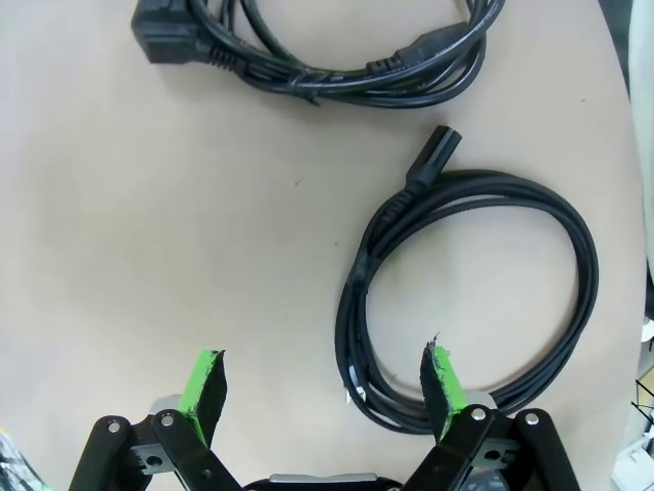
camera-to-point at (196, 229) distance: 0.192 meters.
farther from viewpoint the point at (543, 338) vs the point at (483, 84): The point at (543, 338).
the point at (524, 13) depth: 0.159 meters.
